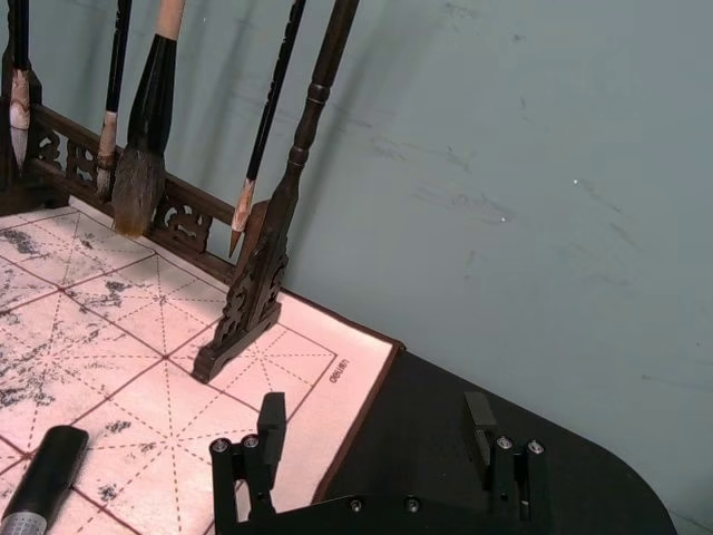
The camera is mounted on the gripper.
Which has the lower depth value, the surface at column 240, row 180 or the surface at column 611, row 235?
[a] the surface at column 611, row 235 [b] the surface at column 240, row 180
a
Please report the distance between the lens and the surface at column 159, row 205.
[a] 20 centimeters [b] 54 centimeters [c] 33 centimeters [d] 12 centimeters
c
How far does the surface at column 166, row 137 lie from the point of view of this shot?
[a] 30 centimeters [b] 49 centimeters [c] 81 centimeters [d] 18 centimeters
a
What's the distance between the surface at column 240, row 180 and the surface at column 166, row 137?
[a] 8 centimeters [b] 5 centimeters [c] 13 centimeters
c
The surface at column 417, row 275 is how far from the camera?
[a] 41 centimeters [b] 22 centimeters [c] 78 centimeters [d] 11 centimeters
a
Give the 3D distance separating the surface at column 417, row 275 and the surface at column 710, row 268.
[a] 8 centimeters [b] 13 centimeters [c] 41 centimeters [d] 23 centimeters
d
How far away from the viewer does the surface at column 693, row 431 sit?
[a] 12 centimeters [b] 21 centimeters [c] 71 centimeters [d] 39 centimeters
d
Tell me the distance from the viewpoint to the surface at column 710, row 268.
[a] 34 centimeters [b] 17 centimeters
a
